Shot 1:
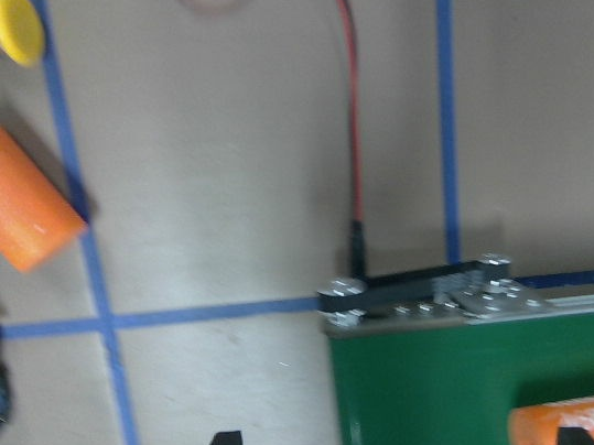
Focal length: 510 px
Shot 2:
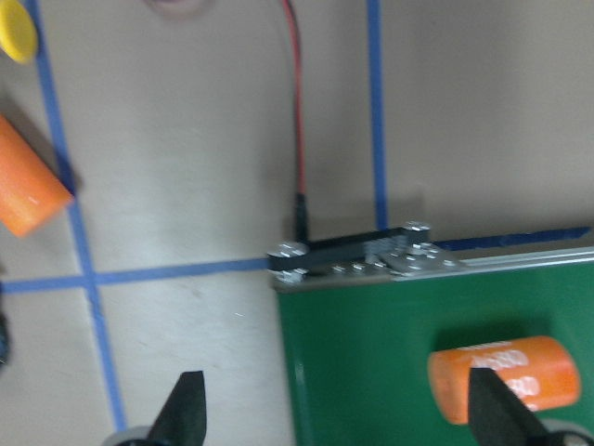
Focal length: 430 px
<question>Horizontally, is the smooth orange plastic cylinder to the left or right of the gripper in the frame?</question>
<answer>left</answer>
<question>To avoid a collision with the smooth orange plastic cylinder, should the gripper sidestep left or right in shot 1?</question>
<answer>right</answer>
